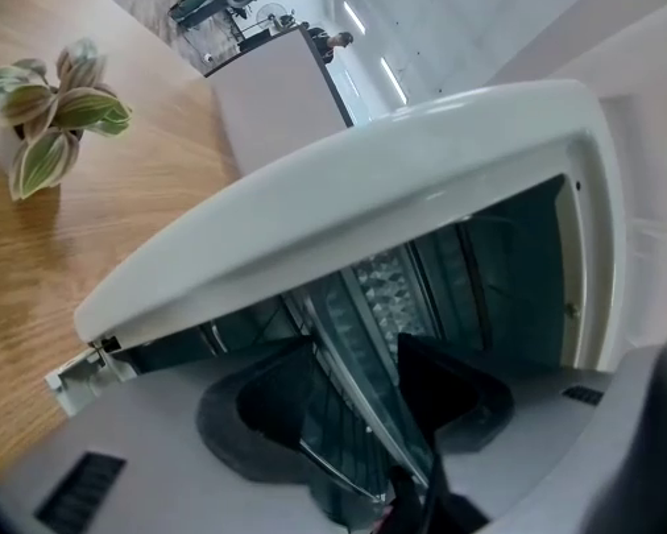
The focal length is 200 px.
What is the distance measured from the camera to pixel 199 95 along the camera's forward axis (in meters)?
0.255

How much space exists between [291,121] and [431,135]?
0.396 meters

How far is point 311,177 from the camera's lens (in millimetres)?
34

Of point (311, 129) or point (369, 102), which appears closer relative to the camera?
point (311, 129)

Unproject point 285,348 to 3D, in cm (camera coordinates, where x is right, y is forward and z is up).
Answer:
(-2.0, 8.0, -3.4)

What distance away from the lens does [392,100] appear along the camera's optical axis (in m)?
3.255

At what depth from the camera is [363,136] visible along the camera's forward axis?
0.031m

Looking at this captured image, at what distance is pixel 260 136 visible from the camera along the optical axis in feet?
1.080

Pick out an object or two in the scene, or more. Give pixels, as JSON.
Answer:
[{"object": "dark baking tray", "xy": [368, 348]}, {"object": "small potted plant", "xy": [50, 108]}, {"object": "wire rack", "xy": [335, 468]}]

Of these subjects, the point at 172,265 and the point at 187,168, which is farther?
the point at 187,168

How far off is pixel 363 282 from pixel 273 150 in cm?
29.5

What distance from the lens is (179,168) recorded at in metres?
0.198

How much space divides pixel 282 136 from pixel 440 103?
0.388m

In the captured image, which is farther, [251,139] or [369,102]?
[369,102]

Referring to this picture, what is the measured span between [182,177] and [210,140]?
0.426 ft

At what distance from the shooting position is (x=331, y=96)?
0.985 feet

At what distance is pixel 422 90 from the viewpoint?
2773 mm

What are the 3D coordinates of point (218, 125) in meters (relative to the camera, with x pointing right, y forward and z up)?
(-0.234, 0.303, 0.266)
